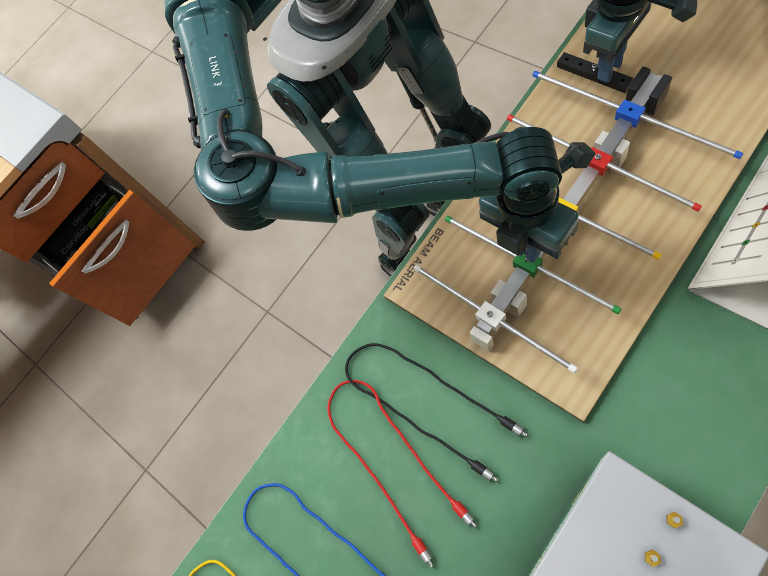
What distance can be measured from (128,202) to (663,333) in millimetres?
1364

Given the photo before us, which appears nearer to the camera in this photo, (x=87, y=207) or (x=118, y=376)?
(x=87, y=207)

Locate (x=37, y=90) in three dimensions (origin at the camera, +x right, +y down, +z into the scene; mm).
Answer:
(-1506, -859, 2636)

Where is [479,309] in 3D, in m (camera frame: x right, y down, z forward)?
(0.132, 0.030, 0.839)

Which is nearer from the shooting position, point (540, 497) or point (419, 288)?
point (540, 497)

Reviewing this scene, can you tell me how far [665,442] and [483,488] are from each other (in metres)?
0.245

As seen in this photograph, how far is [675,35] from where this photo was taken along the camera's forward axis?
100.2 centimetres

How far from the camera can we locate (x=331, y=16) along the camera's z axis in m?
1.042

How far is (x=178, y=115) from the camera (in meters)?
2.392

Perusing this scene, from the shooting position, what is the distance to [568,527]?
2.079ft

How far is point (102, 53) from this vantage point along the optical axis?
8.627 feet

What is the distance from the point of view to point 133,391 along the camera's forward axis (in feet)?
6.503

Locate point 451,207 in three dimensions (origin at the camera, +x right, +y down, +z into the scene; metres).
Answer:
(0.109, -0.130, 0.978)

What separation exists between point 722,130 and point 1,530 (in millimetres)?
2217

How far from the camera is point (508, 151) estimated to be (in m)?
0.615

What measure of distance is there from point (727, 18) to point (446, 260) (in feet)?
2.012

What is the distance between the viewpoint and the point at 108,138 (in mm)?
2432

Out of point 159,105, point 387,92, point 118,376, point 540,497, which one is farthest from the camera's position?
point 159,105

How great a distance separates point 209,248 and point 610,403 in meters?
1.618

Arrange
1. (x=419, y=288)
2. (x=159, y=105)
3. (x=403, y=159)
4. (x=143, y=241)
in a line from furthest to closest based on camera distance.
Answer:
(x=159, y=105) → (x=143, y=241) → (x=419, y=288) → (x=403, y=159)

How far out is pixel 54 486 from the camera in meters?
1.920

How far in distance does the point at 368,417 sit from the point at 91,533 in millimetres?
1391

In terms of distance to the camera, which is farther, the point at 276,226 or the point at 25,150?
the point at 276,226
